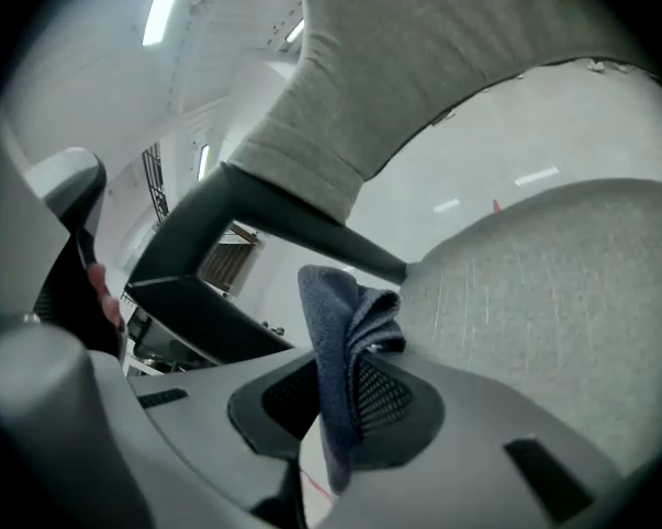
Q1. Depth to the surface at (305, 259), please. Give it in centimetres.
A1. 172.6

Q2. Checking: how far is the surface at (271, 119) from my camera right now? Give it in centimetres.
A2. 10.3

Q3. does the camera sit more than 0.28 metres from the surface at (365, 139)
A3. No.

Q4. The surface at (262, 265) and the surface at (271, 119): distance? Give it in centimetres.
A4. 222.8

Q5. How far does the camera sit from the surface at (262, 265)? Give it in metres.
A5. 2.151

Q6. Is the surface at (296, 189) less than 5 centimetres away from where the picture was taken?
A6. No.

